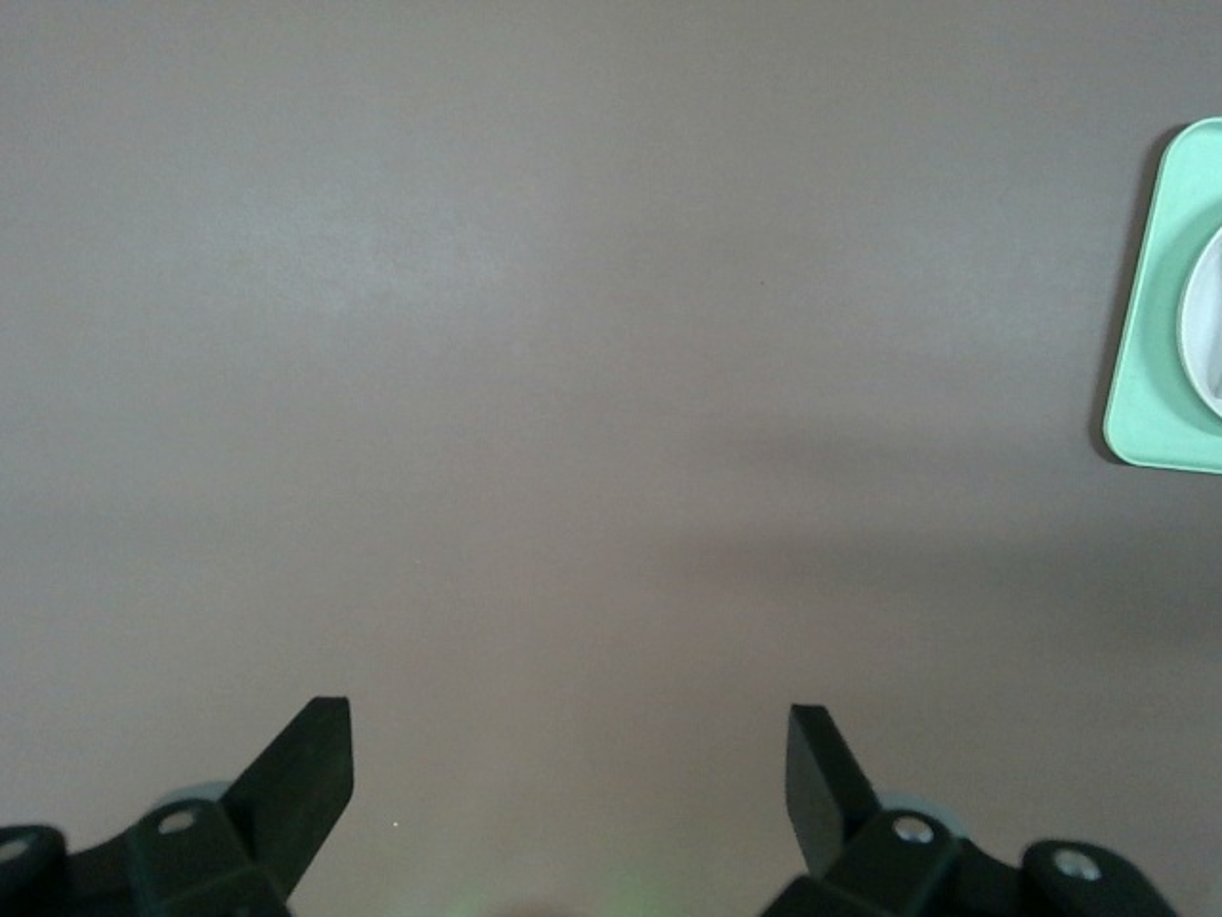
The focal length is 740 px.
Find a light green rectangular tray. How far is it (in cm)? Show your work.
Location: (1156, 421)
Opposite edges: (1162, 161), (1162, 467)
Size in the image = 467 − 161 = 306 px
True size ≈ 23.8 cm
Distance from the camera = focal length × true size ÷ size in the image = 740 × 23.8 ÷ 306 = 57.6 cm
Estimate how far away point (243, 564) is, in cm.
61.8
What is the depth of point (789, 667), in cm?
63.3
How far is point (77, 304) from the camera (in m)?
0.58
